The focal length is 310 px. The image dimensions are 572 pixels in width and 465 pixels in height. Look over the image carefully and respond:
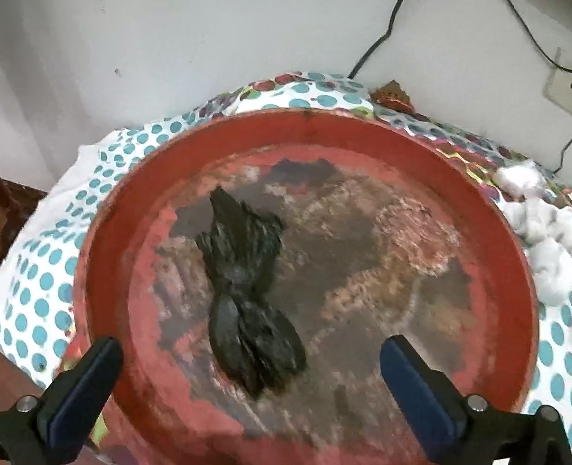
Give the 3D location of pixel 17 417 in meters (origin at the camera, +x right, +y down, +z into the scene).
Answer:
(-0.068, 0.047, 0.045)

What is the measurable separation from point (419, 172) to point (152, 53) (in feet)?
1.586

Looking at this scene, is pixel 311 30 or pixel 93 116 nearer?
pixel 311 30

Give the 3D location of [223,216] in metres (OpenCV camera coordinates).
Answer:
(-0.037, -0.010, 0.181)

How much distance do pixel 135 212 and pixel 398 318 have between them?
0.210 meters

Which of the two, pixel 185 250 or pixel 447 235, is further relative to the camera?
pixel 447 235

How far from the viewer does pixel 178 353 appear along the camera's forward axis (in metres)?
0.165

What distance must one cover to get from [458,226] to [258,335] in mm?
217

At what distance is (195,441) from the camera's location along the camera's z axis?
0.132 metres

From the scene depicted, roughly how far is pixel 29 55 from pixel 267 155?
74.3 centimetres

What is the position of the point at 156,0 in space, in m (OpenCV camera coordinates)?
(-0.198, -0.391, 0.367)

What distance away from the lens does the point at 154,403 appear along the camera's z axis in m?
0.142

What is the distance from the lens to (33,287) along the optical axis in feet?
0.935

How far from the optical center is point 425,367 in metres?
0.084

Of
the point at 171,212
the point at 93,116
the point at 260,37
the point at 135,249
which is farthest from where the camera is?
the point at 93,116

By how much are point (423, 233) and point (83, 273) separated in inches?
10.18

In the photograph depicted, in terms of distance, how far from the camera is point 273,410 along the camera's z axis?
0.492 feet

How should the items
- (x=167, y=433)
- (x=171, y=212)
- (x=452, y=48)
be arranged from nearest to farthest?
1. (x=167, y=433)
2. (x=171, y=212)
3. (x=452, y=48)

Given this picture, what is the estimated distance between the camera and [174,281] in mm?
197

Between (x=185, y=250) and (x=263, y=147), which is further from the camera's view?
(x=263, y=147)

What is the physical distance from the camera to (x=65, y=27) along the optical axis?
16.17 inches

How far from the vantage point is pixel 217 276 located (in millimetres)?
169

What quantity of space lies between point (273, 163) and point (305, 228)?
0.084 metres
